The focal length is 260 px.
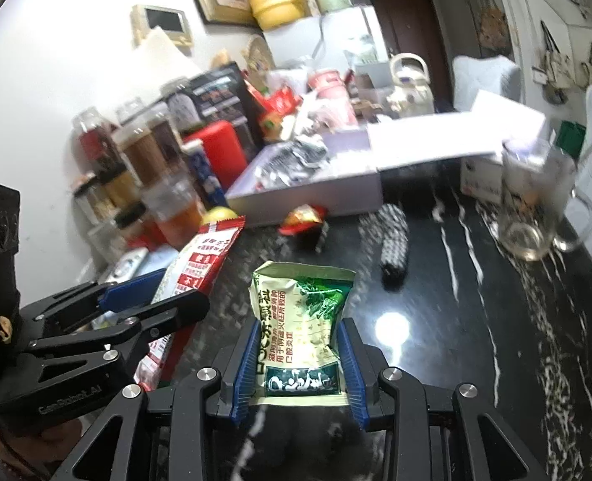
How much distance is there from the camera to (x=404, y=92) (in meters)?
0.509

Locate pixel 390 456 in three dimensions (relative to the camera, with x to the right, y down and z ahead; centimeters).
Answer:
(2.3, 5.2, 4.3)

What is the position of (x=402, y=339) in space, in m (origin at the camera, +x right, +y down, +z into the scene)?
(0.088, 0.080, 0.187)

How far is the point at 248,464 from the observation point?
0.135m

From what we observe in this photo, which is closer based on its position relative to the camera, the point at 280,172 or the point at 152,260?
the point at 152,260

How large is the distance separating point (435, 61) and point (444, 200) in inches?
153.06

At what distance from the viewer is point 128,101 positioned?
42.6cm

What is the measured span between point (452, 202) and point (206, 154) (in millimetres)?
400

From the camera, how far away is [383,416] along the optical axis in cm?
5.9

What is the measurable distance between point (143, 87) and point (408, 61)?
64.9cm

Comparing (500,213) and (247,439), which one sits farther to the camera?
(500,213)

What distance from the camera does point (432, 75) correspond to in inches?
110.48

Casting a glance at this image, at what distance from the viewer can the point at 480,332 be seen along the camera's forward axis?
0.163m

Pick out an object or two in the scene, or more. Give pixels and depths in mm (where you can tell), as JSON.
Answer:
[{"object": "glass mug", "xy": [532, 217]}, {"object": "dark marble table", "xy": [515, 326], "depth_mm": 151}, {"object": "small red packet", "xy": [302, 217], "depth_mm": 312}]

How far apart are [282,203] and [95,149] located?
374mm

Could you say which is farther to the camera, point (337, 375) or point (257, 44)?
point (257, 44)

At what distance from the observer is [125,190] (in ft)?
1.327

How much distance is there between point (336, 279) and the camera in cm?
13.0
